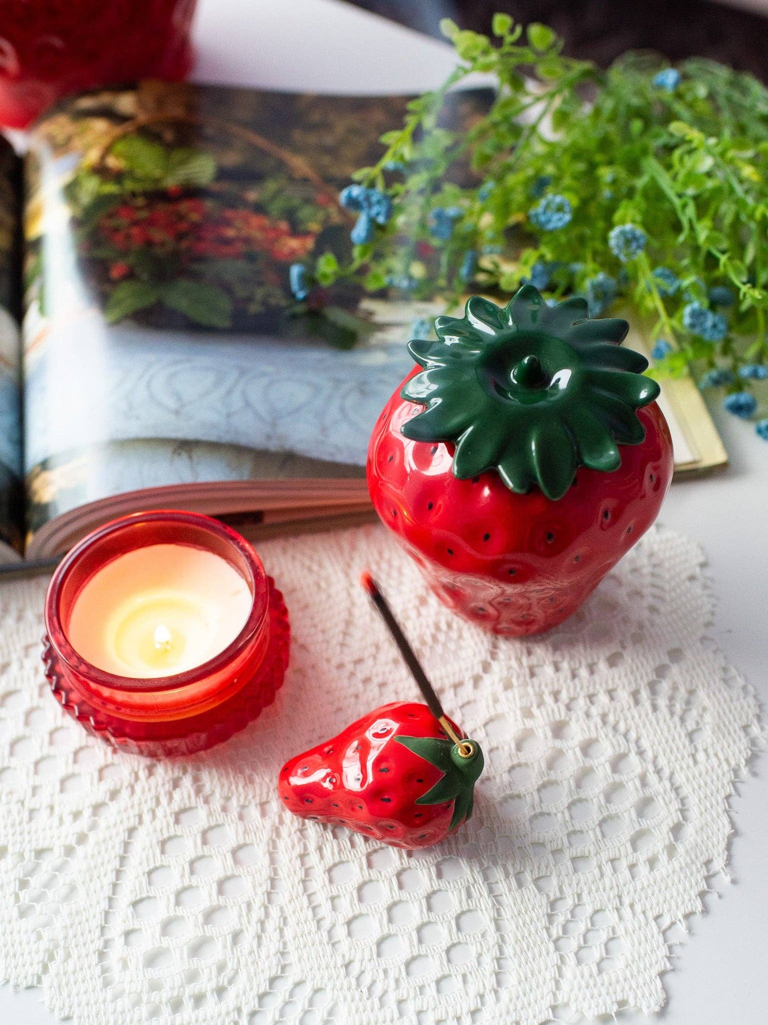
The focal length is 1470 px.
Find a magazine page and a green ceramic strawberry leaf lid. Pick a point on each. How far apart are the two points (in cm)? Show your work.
Magazine page: pixel (195, 292), depth ≈ 63.2 cm
Green ceramic strawberry leaf lid: pixel (530, 392), depth ≈ 47.7 cm
Gap in the image plane ≈ 14.0 cm
Depth gap = 63.2 - 47.7 = 15.5 cm
Total distance = sqrt(gap in the image plane^2 + depth gap^2) = sqrt(14.0^2 + 15.5^2) = 20.9 cm
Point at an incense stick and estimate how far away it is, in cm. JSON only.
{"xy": [414, 664], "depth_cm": 51.1}
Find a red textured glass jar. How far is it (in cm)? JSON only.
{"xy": [180, 693], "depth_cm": 50.6}
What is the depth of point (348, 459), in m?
0.591
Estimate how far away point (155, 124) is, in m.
0.692
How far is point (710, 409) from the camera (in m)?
0.633
